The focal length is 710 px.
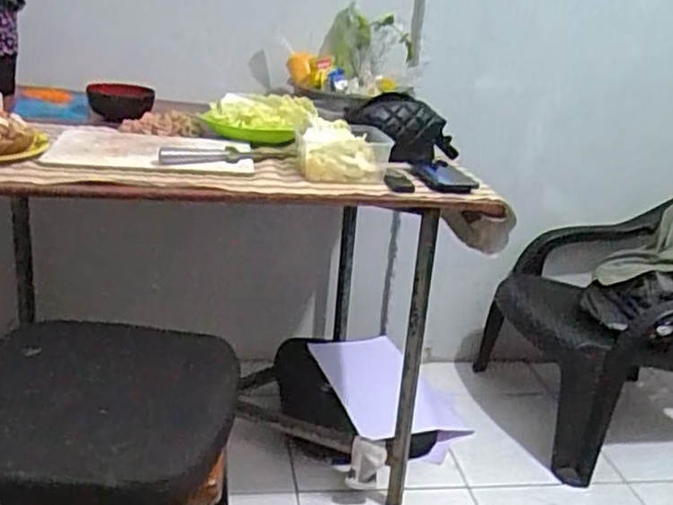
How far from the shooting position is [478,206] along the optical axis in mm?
1224

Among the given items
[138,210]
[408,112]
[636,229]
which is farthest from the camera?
[636,229]

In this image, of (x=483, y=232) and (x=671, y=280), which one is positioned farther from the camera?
(x=671, y=280)

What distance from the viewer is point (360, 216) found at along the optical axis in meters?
1.95

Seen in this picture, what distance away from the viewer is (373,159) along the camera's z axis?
1.29 m

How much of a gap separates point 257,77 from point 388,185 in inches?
31.62

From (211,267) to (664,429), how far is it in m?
1.59

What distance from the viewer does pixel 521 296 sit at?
2158mm

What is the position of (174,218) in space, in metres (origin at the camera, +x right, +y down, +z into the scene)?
(-0.252, -0.053, 1.094)

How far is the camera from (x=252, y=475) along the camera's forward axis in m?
1.71

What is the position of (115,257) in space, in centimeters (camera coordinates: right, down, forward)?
(-36.4, 0.9, 116.1)

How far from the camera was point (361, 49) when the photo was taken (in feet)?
5.80

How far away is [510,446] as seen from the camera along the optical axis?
6.005ft

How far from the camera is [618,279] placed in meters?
2.00

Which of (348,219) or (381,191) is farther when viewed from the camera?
(348,219)

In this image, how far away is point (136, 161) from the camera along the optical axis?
1209 mm

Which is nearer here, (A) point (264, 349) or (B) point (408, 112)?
(B) point (408, 112)

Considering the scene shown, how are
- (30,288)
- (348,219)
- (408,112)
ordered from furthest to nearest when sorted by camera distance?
1. (348,219)
2. (408,112)
3. (30,288)

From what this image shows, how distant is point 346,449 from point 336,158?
0.72m

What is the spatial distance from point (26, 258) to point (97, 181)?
0.645ft

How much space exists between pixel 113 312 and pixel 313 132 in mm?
486

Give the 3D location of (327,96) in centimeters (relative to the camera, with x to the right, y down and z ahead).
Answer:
(-2.0, -36.8, 167.3)

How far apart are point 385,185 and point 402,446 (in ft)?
2.04
